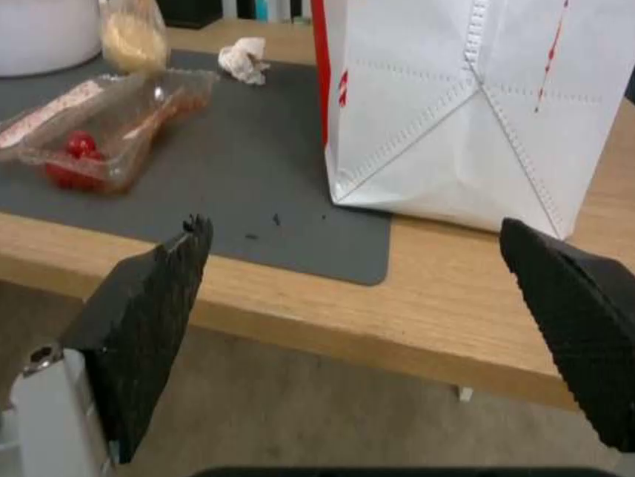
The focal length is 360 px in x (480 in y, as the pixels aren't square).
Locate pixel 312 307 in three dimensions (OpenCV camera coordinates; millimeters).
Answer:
(-4, 37, 256)

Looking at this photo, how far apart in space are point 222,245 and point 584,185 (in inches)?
11.43

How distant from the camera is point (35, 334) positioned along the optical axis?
1.247 meters

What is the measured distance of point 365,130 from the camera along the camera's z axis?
0.294 m

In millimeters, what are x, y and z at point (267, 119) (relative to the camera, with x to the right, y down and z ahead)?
(-63, -112, 449)

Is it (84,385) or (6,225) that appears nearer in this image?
(84,385)

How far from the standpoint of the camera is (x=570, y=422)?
1066 millimetres

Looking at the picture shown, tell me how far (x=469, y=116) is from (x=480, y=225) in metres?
0.076

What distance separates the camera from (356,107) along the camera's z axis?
0.948 feet

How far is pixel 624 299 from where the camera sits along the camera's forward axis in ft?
0.255

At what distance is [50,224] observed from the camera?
1.002 feet

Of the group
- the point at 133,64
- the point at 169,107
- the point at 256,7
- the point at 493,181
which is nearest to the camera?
the point at 493,181

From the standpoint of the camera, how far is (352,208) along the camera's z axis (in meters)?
0.328

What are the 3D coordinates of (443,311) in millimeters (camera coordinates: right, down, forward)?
(91, 39, 256)

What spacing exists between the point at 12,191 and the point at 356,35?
0.325 meters

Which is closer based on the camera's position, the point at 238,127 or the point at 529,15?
the point at 529,15

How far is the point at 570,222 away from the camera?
290 millimetres

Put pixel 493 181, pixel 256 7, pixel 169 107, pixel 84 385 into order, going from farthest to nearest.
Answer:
pixel 256 7, pixel 169 107, pixel 493 181, pixel 84 385

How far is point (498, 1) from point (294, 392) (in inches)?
41.14

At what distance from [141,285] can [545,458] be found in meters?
1.243

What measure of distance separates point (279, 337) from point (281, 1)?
1295 millimetres

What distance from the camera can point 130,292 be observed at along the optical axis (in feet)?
0.281

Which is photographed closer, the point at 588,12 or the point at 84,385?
the point at 84,385
